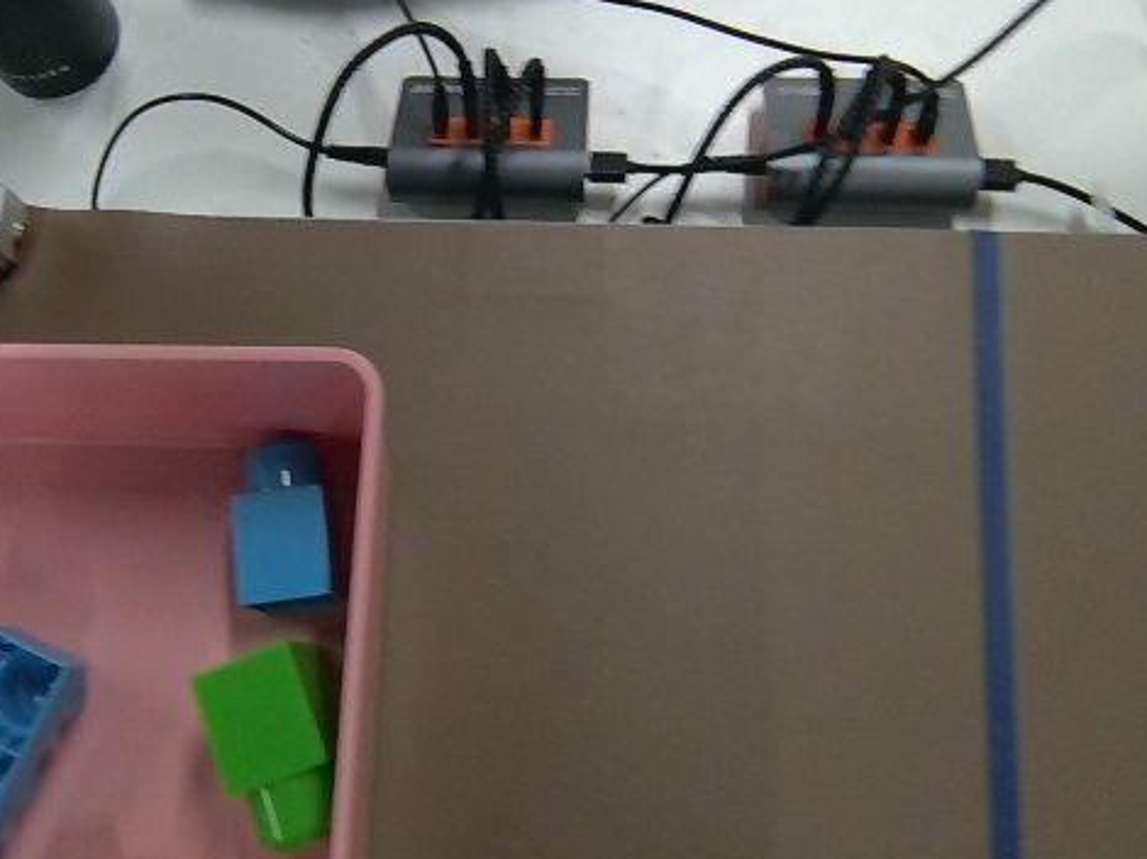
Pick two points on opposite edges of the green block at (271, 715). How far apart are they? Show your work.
Actual size ≈ 3.7 cm
Opposite edges: (254, 653), (289, 775)
Apparent size = √((289 − 254)² + (775 − 653)²) = 127 px
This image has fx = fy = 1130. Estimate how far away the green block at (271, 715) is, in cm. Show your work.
Distance from the camera = focal length × actual size / apparent size = 1130 × 3.7 / 127 = 32.9 cm
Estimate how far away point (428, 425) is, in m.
0.420
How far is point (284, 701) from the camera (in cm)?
34.2
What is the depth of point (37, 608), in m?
0.415
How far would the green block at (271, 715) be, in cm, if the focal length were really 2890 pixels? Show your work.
Distance from the camera = focal length × actual size / apparent size = 2890 × 3.7 / 127 = 84.2 cm
